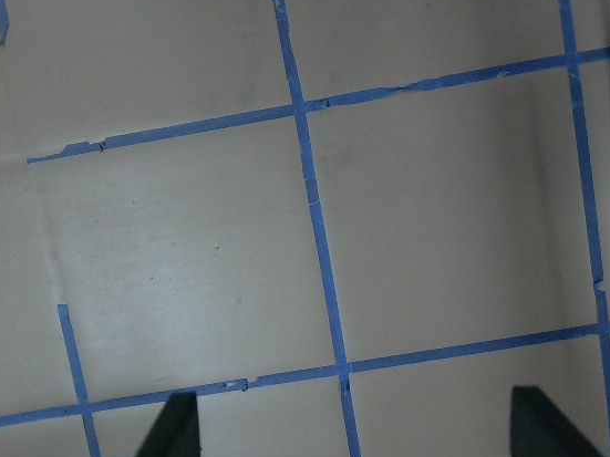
**I need the actual distance from the surface at (529, 30) to the surface at (40, 278), not the on-screen one.
1: 7 cm 2: 14 cm 3: 49 cm 4: 26 cm**
3: 49 cm

**I need the actual distance from the surface at (182, 450) to the surface at (3, 330), not the on-screen one.
1: 44 cm 2: 10 cm 3: 5 cm 4: 21 cm**
1: 44 cm

**I need the actual distance from the surface at (307, 91) to the surface at (55, 304), not the on-screen one.
1: 30 cm 2: 17 cm**
1: 30 cm

**depth of the surface at (55, 304)
1: 15 cm 2: 8 cm 3: 48 cm 4: 27 cm**
3: 48 cm

**How far from the camera would you say the surface at (165, 96) is?
1: 31 cm 2: 46 cm**
2: 46 cm

